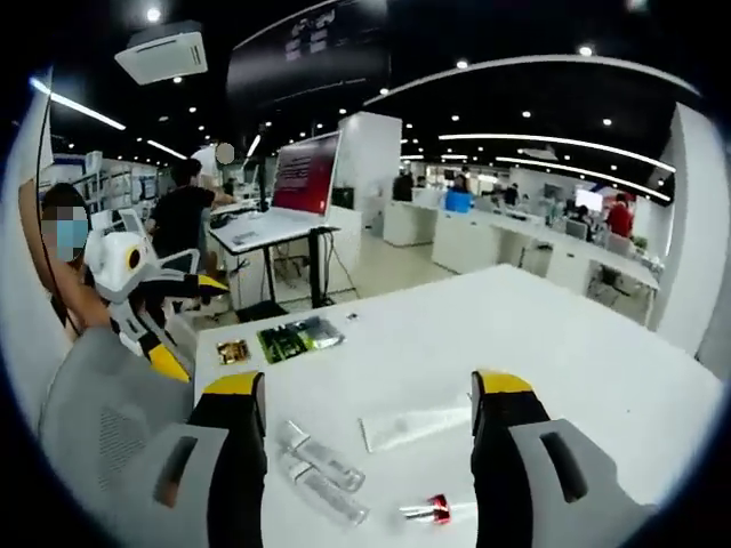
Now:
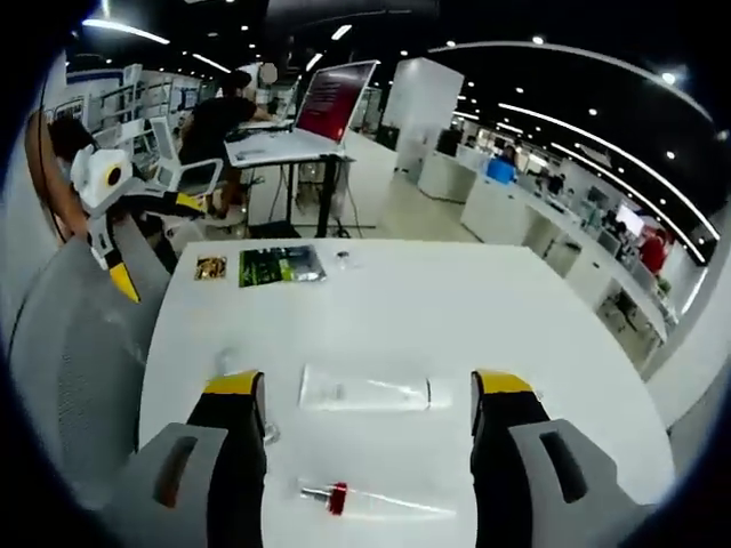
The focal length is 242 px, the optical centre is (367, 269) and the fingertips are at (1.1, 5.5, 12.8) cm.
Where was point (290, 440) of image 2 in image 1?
[375, 479]
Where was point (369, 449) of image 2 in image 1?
[442, 463]
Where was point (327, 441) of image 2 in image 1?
[405, 469]
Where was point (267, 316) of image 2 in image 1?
[308, 384]
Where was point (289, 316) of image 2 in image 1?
[328, 379]
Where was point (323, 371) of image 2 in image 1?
[378, 417]
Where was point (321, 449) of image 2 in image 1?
[403, 477]
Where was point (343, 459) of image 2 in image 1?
[425, 479]
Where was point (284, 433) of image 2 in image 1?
[366, 476]
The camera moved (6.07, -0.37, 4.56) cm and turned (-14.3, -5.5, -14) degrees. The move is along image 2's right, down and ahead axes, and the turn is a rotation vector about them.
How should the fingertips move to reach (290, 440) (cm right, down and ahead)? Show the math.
Match in image 1: (375, 479)
Lens distortion: too large to triangulate
Depth: about 20.7 cm
Right of the camera: about -8.5 cm
Down from the camera: about 18.8 cm
From the fingertips = (right, down, depth) - fingertips = (-8.5, 18.8, 20.7) - (1.1, 5.5, 12.8) = (-9.6, 13.3, 7.9) cm
Between the fingers? no
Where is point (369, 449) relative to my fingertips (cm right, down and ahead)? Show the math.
Match in image 1: (442, 463)
Lens distortion: too large to triangulate
Depth: about 21.9 cm
Right of the camera: about 0.2 cm
Down from the camera: about 20.5 cm
From the fingertips = (right, down, depth) - fingertips = (0.2, 20.5, 21.9) - (1.1, 5.5, 12.8) = (-0.9, 15.0, 9.1) cm
Between the fingers? no
